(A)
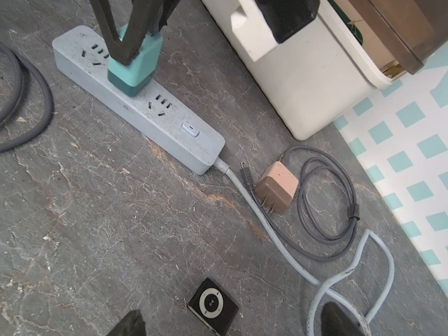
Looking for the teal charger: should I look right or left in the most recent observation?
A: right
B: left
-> B
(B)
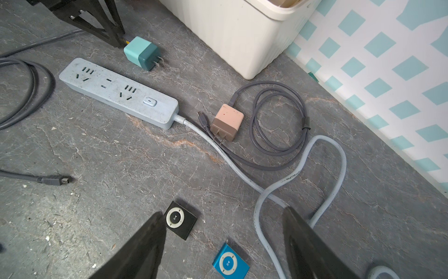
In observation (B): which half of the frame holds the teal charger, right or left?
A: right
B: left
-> B
